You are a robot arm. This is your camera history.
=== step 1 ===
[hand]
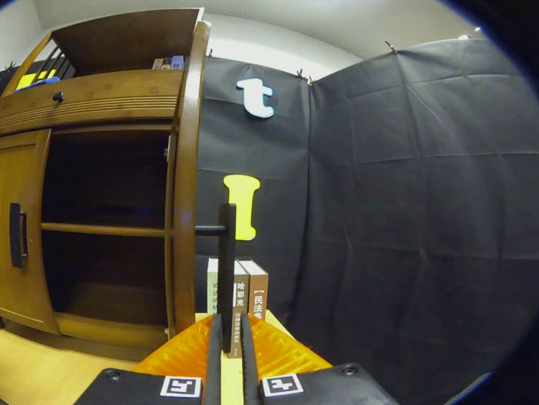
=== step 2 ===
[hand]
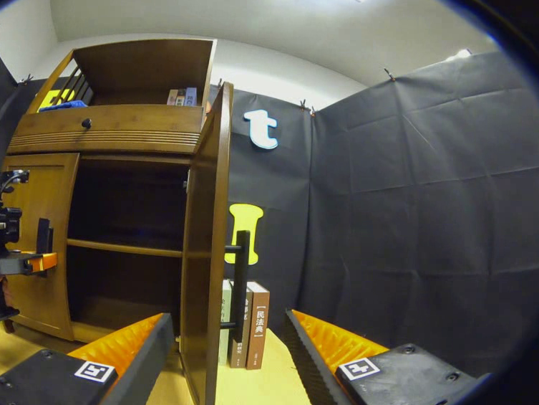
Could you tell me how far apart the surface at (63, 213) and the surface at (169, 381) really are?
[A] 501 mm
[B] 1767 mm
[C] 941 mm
A
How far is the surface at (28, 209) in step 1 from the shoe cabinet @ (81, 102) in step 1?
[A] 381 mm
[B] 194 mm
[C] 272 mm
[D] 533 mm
C
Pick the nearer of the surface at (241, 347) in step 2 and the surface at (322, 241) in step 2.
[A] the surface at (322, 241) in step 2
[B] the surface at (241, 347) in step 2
B
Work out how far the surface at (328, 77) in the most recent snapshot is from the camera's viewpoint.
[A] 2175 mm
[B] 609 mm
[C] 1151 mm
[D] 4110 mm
A
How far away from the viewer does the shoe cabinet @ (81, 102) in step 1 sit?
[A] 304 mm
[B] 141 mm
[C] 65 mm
A
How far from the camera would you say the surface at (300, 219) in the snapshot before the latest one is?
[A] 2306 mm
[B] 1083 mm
B
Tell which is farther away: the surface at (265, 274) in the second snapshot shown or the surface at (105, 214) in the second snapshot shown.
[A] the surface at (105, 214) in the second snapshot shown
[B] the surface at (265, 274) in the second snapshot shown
B
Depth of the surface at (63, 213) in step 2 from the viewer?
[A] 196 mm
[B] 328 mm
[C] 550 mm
B
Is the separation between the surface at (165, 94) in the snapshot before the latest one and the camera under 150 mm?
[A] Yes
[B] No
B
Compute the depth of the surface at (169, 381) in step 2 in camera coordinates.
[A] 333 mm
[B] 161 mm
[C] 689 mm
A
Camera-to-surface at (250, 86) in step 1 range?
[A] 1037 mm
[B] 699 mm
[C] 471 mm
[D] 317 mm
A
